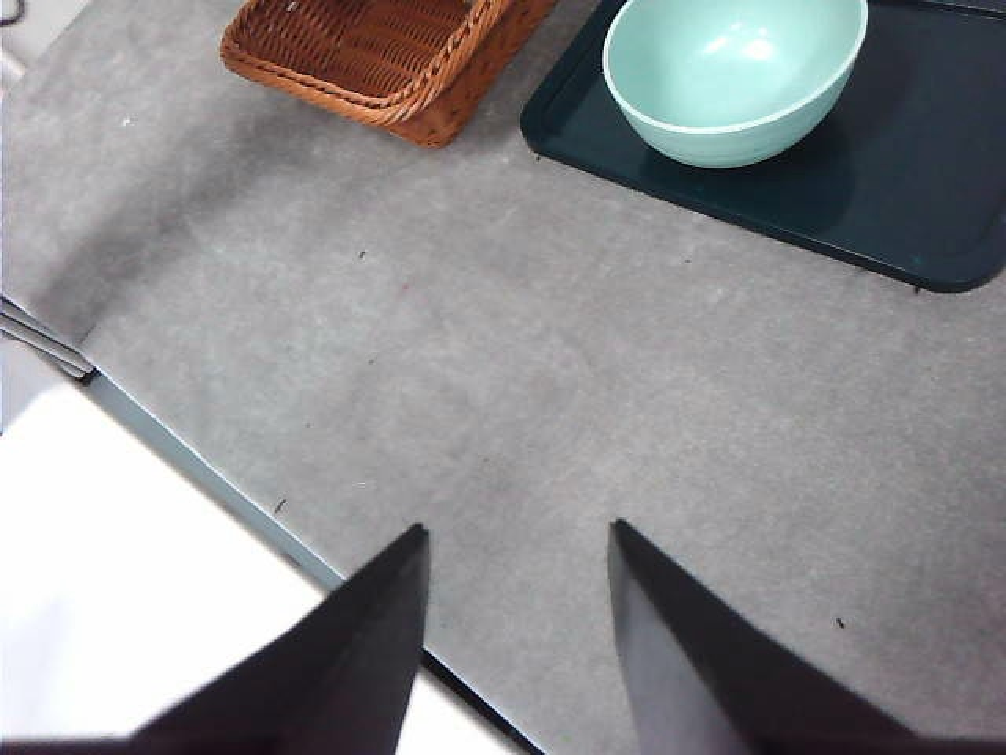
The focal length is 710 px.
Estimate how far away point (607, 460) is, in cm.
33.0
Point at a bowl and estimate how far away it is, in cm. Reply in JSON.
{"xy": [731, 73], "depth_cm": 38.7}
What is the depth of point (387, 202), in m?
0.448
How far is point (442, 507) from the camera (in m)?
0.348
